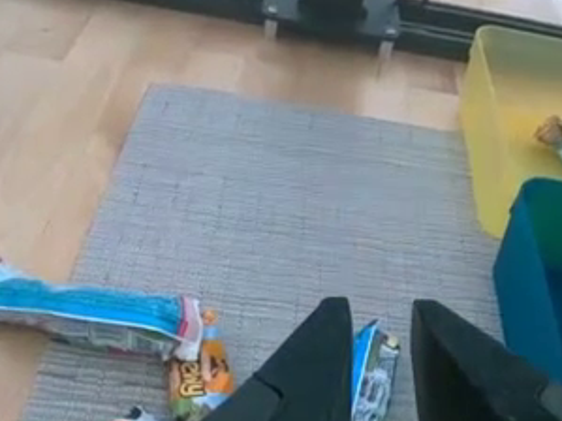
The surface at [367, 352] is one inch above the table.
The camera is eleven inches above the table.
